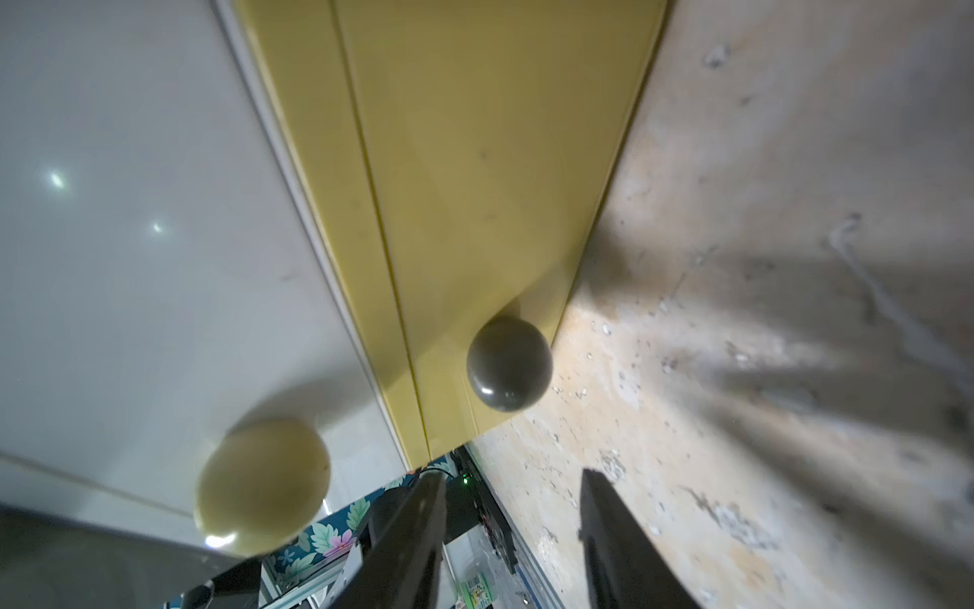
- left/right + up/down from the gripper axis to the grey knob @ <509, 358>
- Right 0.2 centimetres; up 2.5 centimetres.
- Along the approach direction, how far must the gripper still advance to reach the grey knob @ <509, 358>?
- Approximately 2.4 centimetres.
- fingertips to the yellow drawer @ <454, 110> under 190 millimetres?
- Yes.
